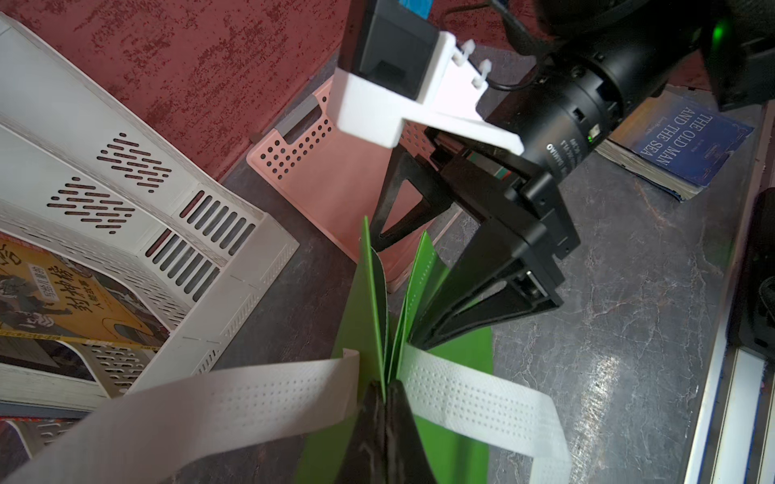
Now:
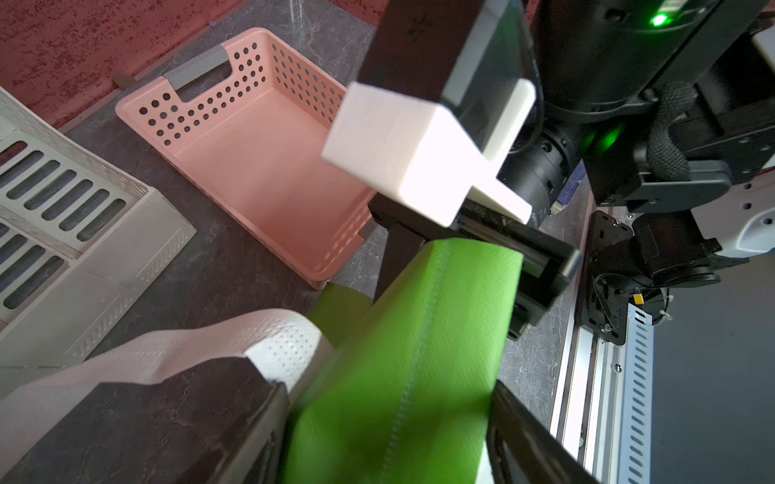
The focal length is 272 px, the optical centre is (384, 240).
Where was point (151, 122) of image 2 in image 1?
[269, 164]
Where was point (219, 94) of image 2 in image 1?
[314, 133]
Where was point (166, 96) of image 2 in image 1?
[277, 142]
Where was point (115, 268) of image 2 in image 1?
[246, 273]
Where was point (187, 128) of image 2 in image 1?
[292, 164]
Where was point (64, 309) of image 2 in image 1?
[218, 301]
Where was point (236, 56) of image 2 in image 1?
[324, 99]
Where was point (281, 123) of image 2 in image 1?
[362, 147]
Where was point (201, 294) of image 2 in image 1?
[302, 294]
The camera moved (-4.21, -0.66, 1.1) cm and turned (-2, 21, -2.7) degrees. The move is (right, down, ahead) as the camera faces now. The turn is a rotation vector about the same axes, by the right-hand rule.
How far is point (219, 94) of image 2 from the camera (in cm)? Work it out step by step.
Match in image 1: (314, 133)
Lens distortion: small, but non-square pixels can throw off triangulation
Depth ~ 37.3 cm
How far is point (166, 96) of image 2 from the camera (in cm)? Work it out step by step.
Match in image 1: (277, 142)
Lens distortion: small, but non-square pixels can throw off triangulation
Depth ~ 32.5 cm
